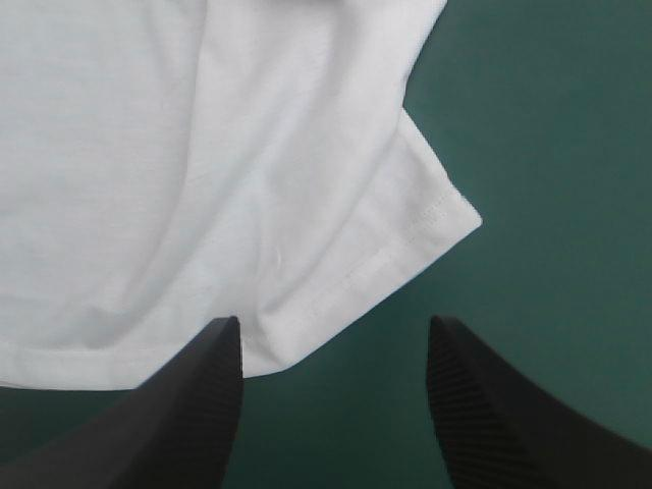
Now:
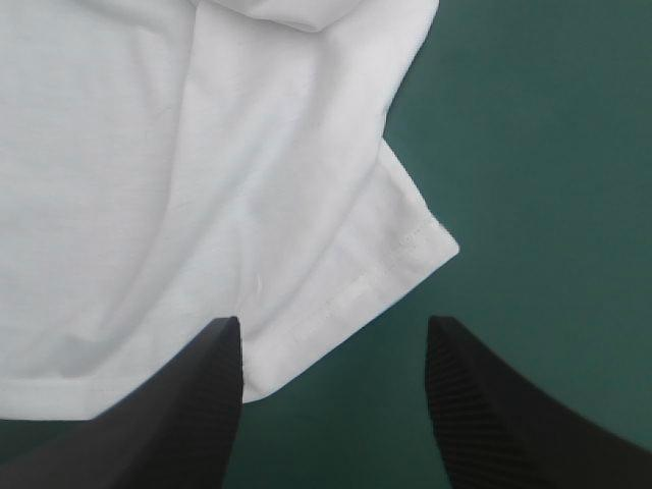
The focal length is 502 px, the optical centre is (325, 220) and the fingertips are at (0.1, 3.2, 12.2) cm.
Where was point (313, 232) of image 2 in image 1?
[332, 205]
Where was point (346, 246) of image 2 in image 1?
[366, 219]
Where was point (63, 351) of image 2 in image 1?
[87, 323]
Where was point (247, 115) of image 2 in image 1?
[263, 84]
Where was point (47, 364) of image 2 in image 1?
[71, 335]
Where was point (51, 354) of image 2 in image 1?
[75, 325]
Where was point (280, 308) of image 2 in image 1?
[300, 281]
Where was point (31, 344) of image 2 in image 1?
[55, 316]
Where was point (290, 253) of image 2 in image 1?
[309, 226]
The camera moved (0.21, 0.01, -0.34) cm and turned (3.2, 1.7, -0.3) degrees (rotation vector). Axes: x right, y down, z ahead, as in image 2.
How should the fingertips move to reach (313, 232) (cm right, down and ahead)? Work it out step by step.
Same point in image 1: (332, 205)
Lens distortion: small
Without the rotation = (332, 205) rotated by (-3.2, -1.7, 0.3) degrees = (317, 233)
Disparity in x = 317 - 313 = 4 px, too small to triangulate
Depth: about 24.6 cm
Right of the camera = (x - centre x) * depth / focal length = (313 - 325) * 24.6 / 502 = -0.6 cm
Down from the camera = (y - centre y) * depth / focal length = (232 - 220) * 24.6 / 502 = 0.6 cm
Offset = (right, down, depth) - fingertips = (-0.6, 0.6, 24.6) - (0.1, 3.2, 12.2) = (-0.7, -2.6, 12.4) cm
Between the fingers? no
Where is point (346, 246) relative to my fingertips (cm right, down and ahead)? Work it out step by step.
Same point in image 1: (366, 219)
Lens distortion: small
Without the rotation = (366, 219) rotated by (-3.2, -1.7, 0.3) degrees = (351, 247)
Disparity in x = 351 - 346 = 5 px, too small to triangulate
Depth: about 26.4 cm
Right of the camera = (x - centre x) * depth / focal length = (346 - 325) * 26.4 / 502 = 1.1 cm
Down from the camera = (y - centre y) * depth / focal length = (246 - 220) * 26.4 / 502 = 1.4 cm
Offset = (right, down, depth) - fingertips = (1.1, 1.4, 26.4) - (0.1, 3.2, 12.2) = (1.0, -1.8, 14.2) cm
Between the fingers? no
